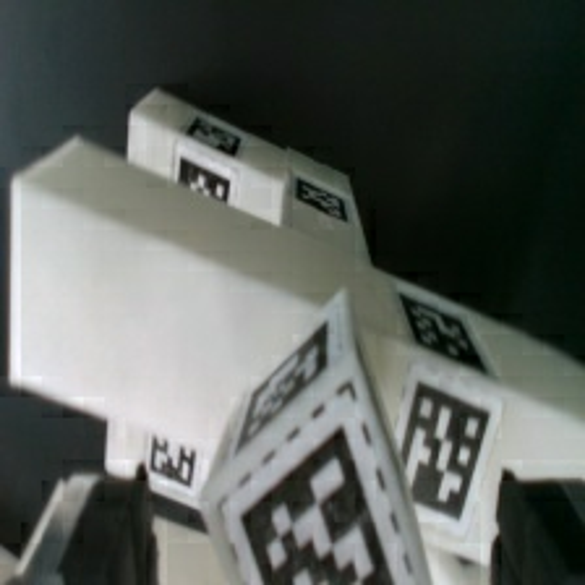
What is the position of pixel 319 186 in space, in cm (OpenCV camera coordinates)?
(1.0, -2.5, 17.9)

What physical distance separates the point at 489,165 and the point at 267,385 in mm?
155

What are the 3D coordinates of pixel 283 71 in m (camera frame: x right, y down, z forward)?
(-0.006, -0.056, 0.192)

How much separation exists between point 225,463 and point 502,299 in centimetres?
18.4

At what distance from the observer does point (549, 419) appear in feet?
0.36

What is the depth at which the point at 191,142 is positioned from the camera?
170 millimetres

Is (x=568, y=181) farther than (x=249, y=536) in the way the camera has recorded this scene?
Yes

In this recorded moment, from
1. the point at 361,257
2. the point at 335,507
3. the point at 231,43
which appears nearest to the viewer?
the point at 335,507

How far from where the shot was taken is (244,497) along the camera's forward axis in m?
0.07

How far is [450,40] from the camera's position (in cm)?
18.9

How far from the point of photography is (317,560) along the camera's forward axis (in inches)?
2.84

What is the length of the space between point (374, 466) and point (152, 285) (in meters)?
0.06

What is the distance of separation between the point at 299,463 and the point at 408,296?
0.07 m

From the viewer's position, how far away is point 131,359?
0.344ft

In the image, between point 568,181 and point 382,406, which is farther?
point 568,181

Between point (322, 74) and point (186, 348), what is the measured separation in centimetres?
11.6

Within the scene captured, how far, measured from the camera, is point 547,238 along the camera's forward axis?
208 millimetres

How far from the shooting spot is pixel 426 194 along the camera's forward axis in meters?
0.20

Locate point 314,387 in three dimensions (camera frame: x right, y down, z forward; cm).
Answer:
(0.3, 1.0, 7.0)

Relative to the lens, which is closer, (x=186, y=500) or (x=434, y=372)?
(x=434, y=372)

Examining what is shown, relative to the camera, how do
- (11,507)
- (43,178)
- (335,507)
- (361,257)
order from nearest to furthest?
1. (335,507)
2. (43,178)
3. (361,257)
4. (11,507)

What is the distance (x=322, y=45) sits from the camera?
0.19 m

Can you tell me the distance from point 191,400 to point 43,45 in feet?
0.47
